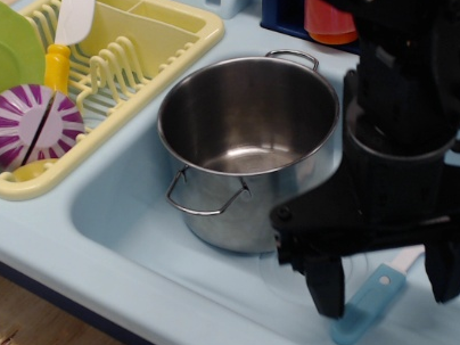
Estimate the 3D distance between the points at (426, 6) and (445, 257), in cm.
15.0
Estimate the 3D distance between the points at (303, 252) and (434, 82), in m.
0.100
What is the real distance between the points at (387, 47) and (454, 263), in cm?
11.8
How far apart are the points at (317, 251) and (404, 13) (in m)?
0.123
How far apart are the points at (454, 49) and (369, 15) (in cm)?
3.5
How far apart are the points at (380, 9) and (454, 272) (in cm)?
15.6
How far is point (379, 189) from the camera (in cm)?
26.1
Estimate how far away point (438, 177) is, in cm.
26.0
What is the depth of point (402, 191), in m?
0.264
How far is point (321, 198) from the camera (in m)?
0.287
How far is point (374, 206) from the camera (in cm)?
26.8
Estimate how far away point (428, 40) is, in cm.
22.3
